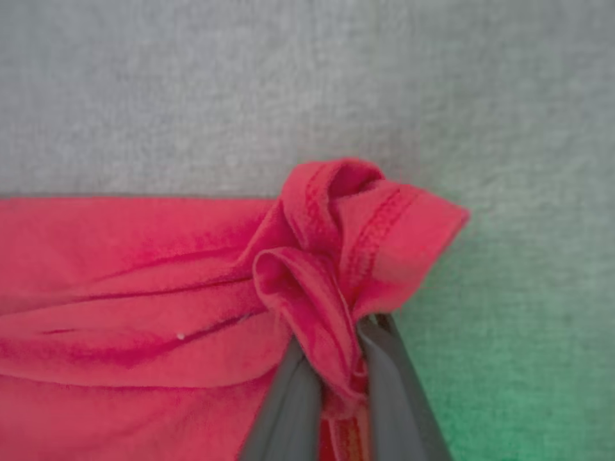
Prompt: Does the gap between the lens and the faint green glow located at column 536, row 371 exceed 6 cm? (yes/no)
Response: Yes

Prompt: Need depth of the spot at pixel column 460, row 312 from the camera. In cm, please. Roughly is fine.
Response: It's about 8 cm away.

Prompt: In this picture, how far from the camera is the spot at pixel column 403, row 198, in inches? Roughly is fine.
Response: About 3 in from the camera.

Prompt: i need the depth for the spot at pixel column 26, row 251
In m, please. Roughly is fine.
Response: Approximately 0.13 m.

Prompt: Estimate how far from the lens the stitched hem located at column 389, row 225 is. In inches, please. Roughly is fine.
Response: Close to 3 in.

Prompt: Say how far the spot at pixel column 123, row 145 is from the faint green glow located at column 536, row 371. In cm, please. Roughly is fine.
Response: approx 15 cm

